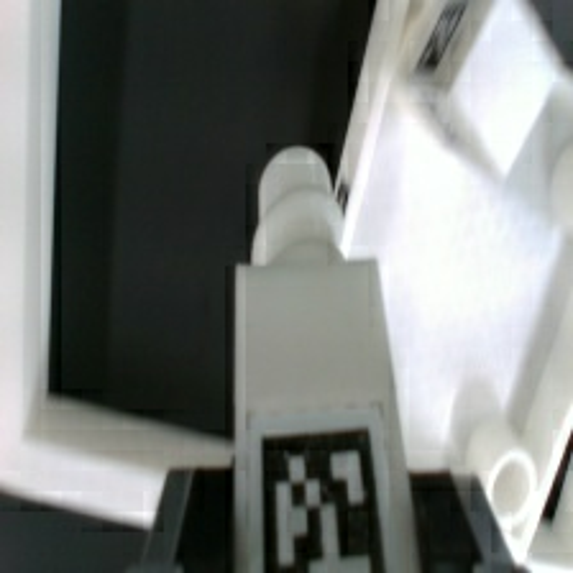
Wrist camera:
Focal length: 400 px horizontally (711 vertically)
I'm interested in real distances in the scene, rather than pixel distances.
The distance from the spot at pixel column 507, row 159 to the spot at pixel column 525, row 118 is 0.4 inches.
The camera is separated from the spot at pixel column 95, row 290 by 9.3 inches.
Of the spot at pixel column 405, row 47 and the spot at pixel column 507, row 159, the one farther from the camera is the spot at pixel column 405, row 47.
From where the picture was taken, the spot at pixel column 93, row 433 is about 9.3 inches away.
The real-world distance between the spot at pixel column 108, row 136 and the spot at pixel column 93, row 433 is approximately 3.8 inches.
